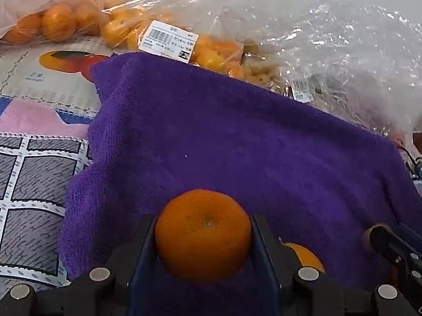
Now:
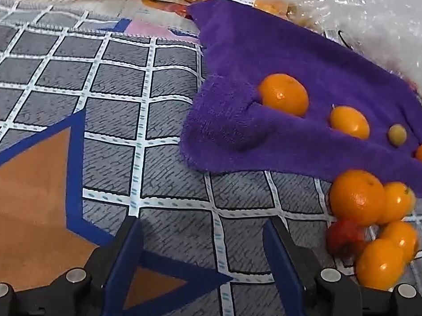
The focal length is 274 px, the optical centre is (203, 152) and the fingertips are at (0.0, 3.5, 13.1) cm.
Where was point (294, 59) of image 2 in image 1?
[239, 137]
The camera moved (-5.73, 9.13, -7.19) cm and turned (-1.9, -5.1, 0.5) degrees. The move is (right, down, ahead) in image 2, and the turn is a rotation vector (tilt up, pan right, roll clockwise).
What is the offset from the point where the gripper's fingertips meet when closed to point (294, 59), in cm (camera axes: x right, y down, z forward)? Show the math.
In image 1: (239, 137)
Lens distortion: too large to triangulate
Estimated depth ≈ 30.3 cm
Right of the camera ≈ 10.9 cm
Down from the camera ≈ -11.2 cm
From the fingertips = (right, down, depth) − fingertips = (10.9, -11.2, 30.3) − (0.0, 3.5, 13.1) = (10.9, -14.7, 17.2) cm
Would the fingertips close on that exact spot? no
